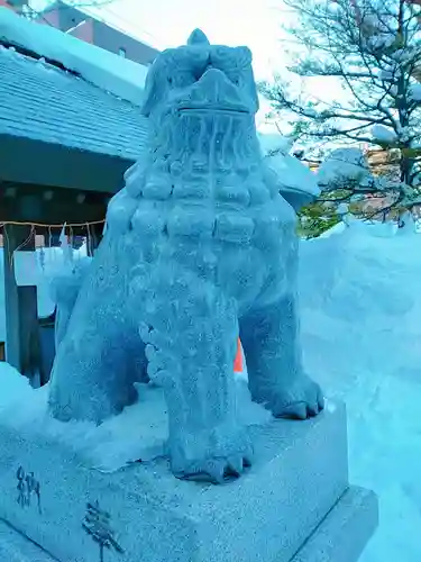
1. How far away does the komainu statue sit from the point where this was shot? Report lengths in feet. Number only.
5.7
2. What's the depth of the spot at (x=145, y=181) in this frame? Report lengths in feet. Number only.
5.9
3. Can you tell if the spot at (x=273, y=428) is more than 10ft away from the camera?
no
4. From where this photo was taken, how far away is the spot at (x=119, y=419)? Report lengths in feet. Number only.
6.5
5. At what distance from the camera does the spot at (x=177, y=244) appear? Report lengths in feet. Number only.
5.7
